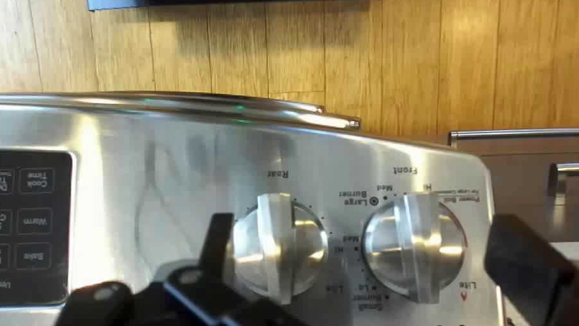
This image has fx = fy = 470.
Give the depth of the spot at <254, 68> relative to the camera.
about 1.60 meters
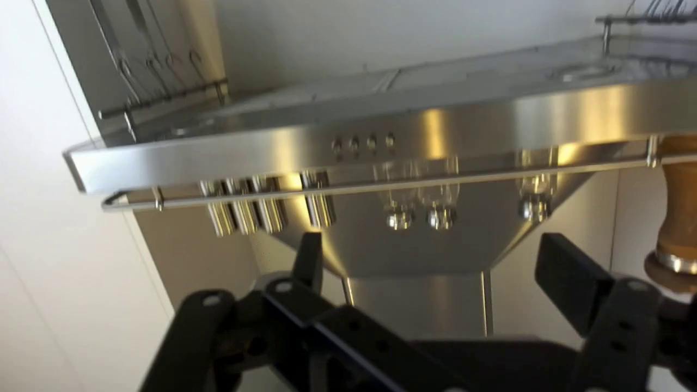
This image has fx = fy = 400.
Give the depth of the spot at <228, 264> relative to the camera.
about 0.91 meters
